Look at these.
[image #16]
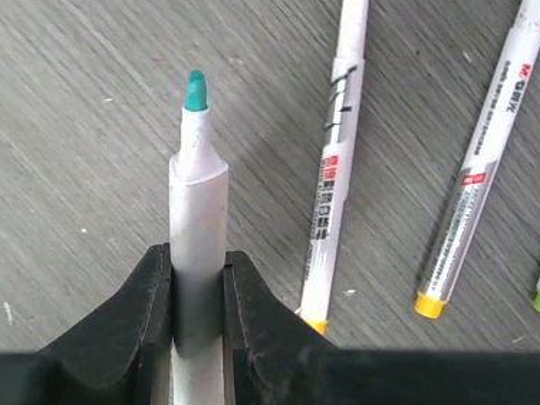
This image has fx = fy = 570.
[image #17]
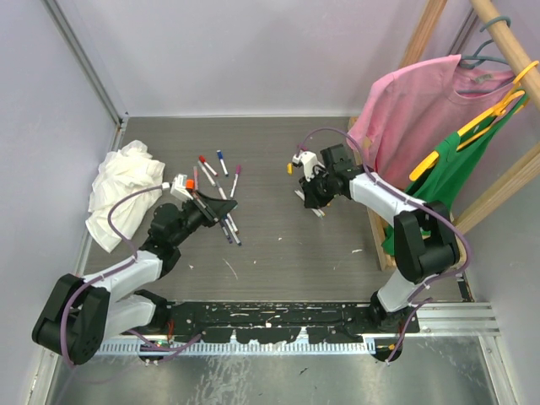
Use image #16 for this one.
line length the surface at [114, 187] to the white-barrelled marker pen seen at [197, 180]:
4.1 in
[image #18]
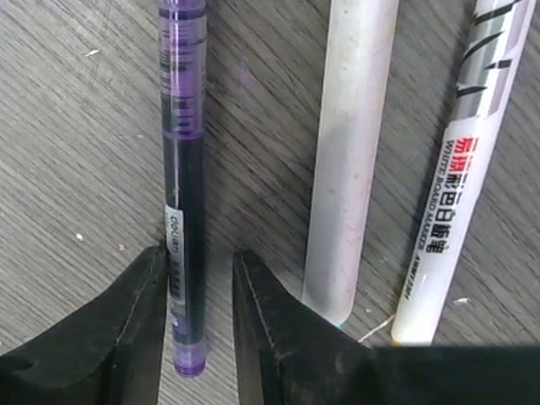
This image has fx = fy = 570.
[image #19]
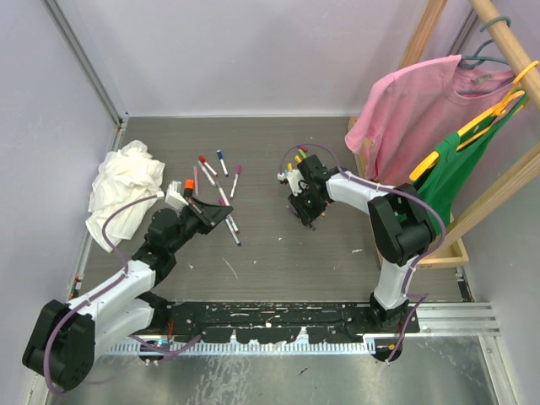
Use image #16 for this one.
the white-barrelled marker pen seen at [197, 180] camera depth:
4.4 in
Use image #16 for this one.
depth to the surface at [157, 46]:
7.6 in
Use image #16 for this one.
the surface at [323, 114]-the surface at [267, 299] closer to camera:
the surface at [267, 299]
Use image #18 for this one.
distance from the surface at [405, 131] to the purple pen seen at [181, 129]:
2.0 in
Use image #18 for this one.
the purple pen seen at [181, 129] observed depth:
4.8 in
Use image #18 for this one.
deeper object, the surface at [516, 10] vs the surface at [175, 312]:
the surface at [175, 312]
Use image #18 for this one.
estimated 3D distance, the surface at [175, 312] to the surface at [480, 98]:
3.5 in
